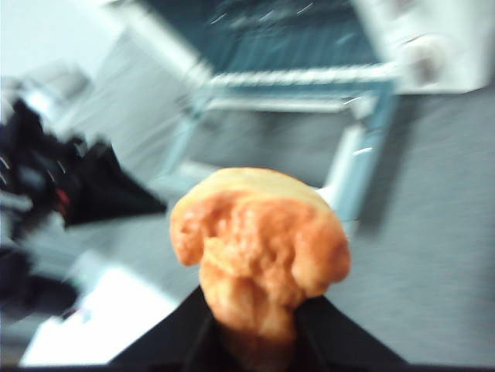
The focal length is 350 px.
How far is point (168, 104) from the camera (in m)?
0.618
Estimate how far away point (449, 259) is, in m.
0.279
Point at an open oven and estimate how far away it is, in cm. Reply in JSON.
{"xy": [294, 46], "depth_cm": 46.1}
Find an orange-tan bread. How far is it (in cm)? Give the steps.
Pixel: (259, 244)
Edge pixels: (204, 295), (340, 223)
Span in pixels = √((340 − 204)² + (295 − 223)²) = 154 px
True span ≈ 3.6 cm
Distance from the camera = focal length × true span ÷ span in pixels = 350 × 3.6 ÷ 154 = 8.2 cm
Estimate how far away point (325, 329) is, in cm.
7.7
